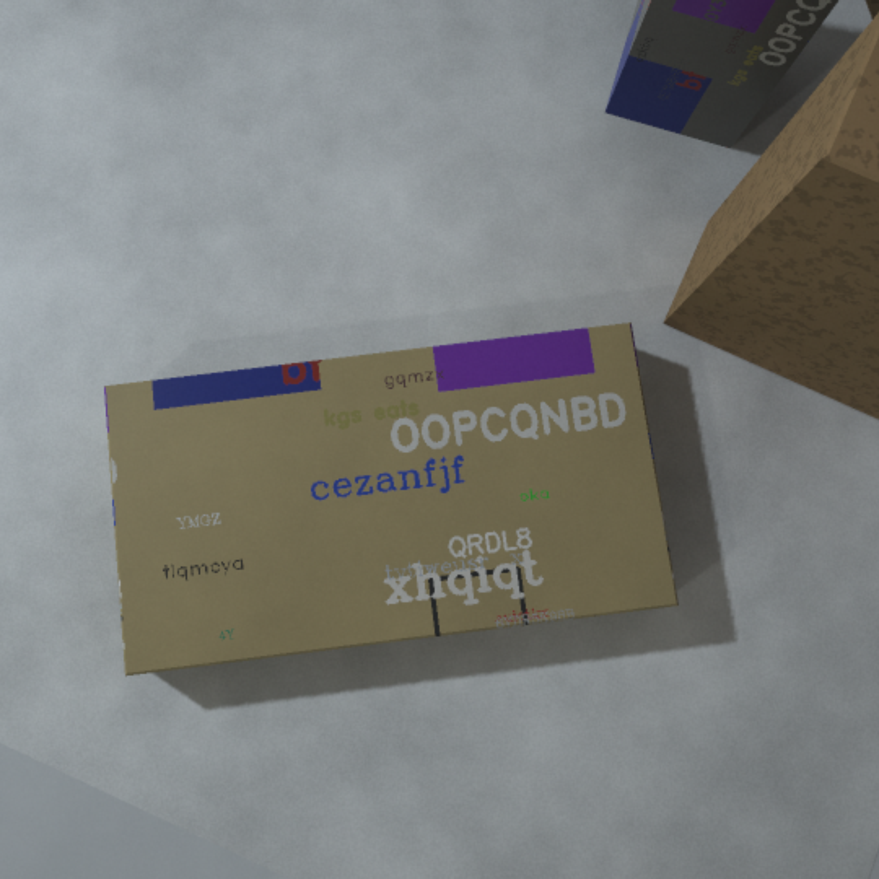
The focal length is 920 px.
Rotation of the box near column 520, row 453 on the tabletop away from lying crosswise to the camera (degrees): 7°
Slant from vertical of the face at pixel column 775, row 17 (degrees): 0°
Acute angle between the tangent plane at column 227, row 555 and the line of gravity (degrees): 90°
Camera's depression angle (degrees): 81°
